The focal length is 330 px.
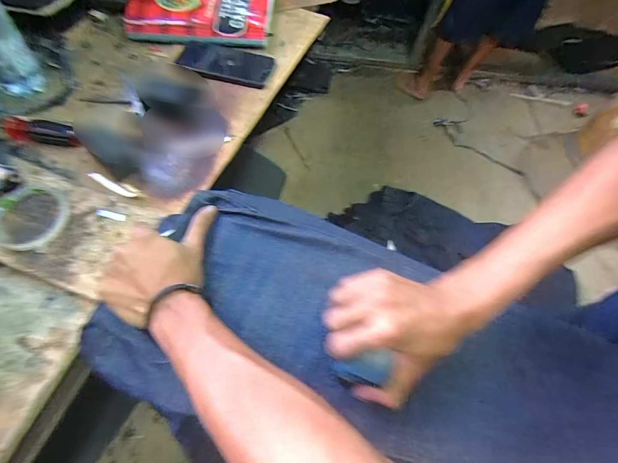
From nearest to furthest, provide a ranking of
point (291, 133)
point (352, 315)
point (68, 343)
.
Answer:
point (352, 315), point (68, 343), point (291, 133)

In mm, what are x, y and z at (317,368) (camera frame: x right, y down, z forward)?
(8, 145, 341)

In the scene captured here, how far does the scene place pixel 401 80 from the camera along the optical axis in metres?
1.802

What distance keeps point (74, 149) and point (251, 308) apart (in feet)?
1.155

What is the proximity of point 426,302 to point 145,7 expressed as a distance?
26.42 inches

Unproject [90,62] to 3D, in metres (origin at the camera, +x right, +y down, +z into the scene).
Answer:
(-0.373, -0.286, 0.547)

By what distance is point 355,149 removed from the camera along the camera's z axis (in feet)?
5.273

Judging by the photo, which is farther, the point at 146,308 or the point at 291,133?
the point at 291,133

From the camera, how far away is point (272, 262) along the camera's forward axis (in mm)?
386

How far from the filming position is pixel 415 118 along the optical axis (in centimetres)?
171.8

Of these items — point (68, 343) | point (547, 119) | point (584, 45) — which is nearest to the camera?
point (68, 343)

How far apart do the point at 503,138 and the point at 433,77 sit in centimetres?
46.5

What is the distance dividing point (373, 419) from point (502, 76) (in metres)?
2.109

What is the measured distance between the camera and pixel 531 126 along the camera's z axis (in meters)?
1.766

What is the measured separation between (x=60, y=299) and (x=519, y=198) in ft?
5.664

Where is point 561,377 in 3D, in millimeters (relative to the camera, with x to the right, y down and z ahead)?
(270, 159, 366)

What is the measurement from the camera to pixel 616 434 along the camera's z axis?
34.6 cm

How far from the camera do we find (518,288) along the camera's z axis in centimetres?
30.6

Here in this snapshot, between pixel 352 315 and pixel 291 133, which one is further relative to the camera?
pixel 291 133

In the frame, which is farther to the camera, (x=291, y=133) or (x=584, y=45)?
(x=584, y=45)

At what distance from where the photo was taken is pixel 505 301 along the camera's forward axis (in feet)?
1.003

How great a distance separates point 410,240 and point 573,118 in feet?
4.371

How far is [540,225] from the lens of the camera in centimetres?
32.4
